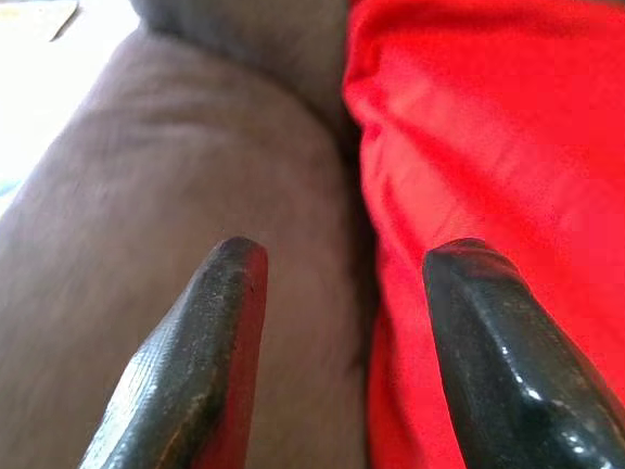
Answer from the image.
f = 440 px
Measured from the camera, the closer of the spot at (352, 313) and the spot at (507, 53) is the spot at (352, 313).
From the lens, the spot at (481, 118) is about 33.5 centimetres away.
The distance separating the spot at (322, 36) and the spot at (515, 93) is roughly 18.7 centimetres.
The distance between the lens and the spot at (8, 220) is 29.4 centimetres.
